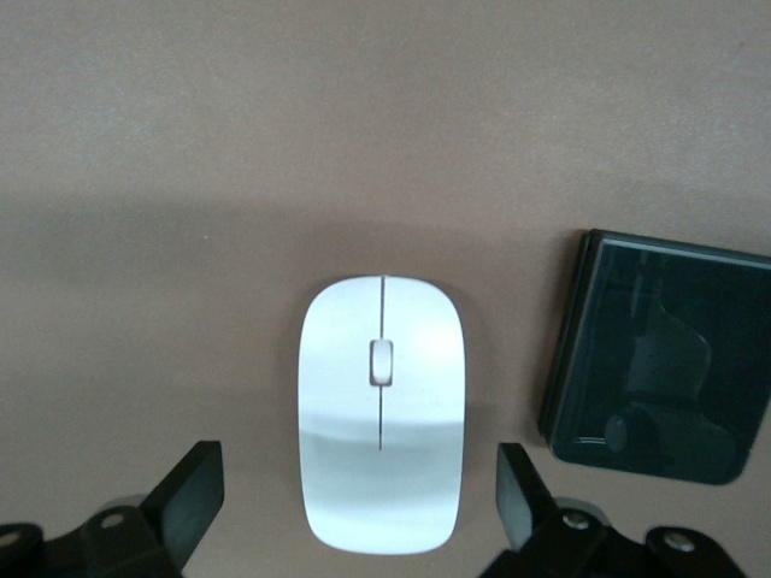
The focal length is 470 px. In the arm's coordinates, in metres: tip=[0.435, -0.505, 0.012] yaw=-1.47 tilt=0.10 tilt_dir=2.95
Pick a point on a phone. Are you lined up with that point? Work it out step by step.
Phone: at (657, 357)
Where the gripper would land: (360, 470)
Offset right in the picture ≈ 0.102 m
Offset up in the picture ≈ 0.039 m
Picture right, in the arm's axes = (cos(yaw), sin(yaw)) = (cos(-1.47), sin(-1.47)) = (0.101, -0.995)
Picture up, in the arm's axes = (-sin(yaw), cos(yaw)) = (0.995, 0.101)
Move = offset right × picture right + offset up × picture up = 0.102 × (0.101, -0.995) + 0.039 × (0.995, 0.101) = (0.049, -0.098) m
New position = tip + move = (0.435, -0.505) + (0.049, -0.098) = (0.484, -0.603) m
Length of the move = √(0.049² + (-0.098)²) = 0.110 m
Lined up (within 0.02 m)? 0.110 ≥ 0.02, so no
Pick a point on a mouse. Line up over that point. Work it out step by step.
Mouse: at (382, 413)
Where the gripper would land: (360, 470)
Offset right in the picture ≈ 0.009 m
Offset up in the picture ≈ 0.024 m
Picture right, in the arm's axes = (cos(yaw), sin(yaw)) = (cos(-1.47), sin(-1.47)) = (0.101, -0.995)
Picture up, in the arm's axes = (-sin(yaw), cos(yaw)) = (0.995, 0.101)
Move = offset right × picture right + offset up × picture up = 0.009 × (0.101, -0.995) + 0.024 × (0.995, 0.101) = (0.025, -0.007) m
New position = tip + move = (0.435, -0.505) + (0.025, -0.007) = (0.460, -0.512) m
Length of the move = √(0.025² + (-0.007)²) = 0.026 m
Lined up before the move (within 0.02 m)? 0.026 ≥ 0.02, so no
